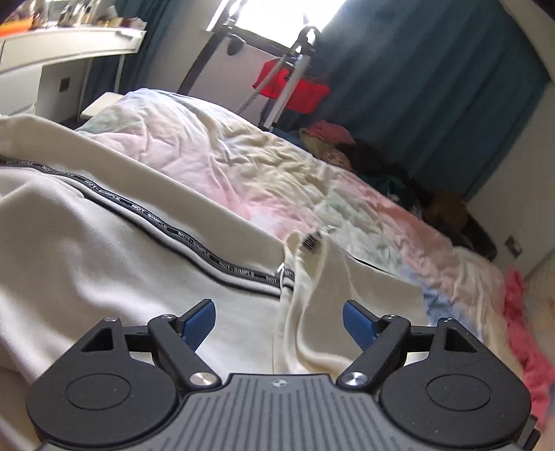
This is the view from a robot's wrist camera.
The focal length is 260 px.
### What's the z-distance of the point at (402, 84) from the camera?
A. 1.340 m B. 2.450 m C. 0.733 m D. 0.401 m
A

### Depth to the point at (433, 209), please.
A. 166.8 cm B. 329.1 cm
A

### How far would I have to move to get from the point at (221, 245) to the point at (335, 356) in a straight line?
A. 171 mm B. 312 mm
A

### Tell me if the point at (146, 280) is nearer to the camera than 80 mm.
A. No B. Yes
A

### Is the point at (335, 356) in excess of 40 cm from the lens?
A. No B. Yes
A

